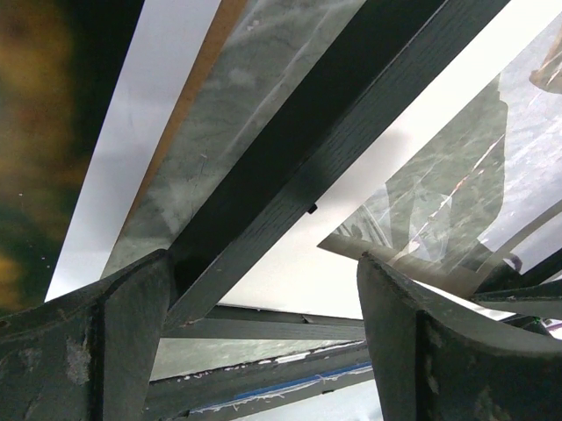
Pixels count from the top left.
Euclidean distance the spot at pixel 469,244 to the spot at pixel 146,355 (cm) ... 24
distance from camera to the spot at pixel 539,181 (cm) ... 25
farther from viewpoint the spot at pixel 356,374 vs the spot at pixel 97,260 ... spot at pixel 356,374
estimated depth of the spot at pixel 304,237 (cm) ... 19
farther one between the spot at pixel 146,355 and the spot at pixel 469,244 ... spot at pixel 469,244
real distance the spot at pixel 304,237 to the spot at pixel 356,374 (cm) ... 29
